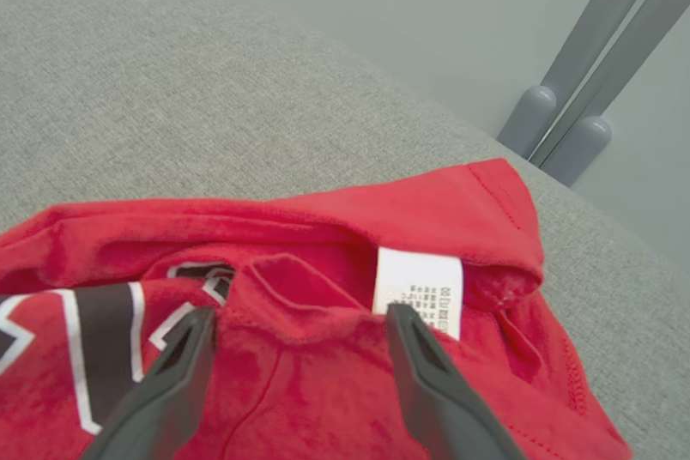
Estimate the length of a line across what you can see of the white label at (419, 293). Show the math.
Physical span ≈ 2.6 cm
Edge pixels: (375, 287), (462, 299)
Span in the image = √((462 − 375)² + (299 − 287)²) = 88 px
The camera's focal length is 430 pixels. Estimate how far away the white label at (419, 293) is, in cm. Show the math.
Distance from the camera = focal length × physical span / span in the image = 430 × 2.6 / 88 = 12.7 cm
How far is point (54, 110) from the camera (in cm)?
21.3
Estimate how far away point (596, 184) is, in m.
0.485
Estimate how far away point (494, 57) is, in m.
0.480
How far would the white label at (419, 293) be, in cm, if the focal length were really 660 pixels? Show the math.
Distance from the camera = focal length × physical span / span in the image = 660 × 2.6 / 88 = 19.5 cm
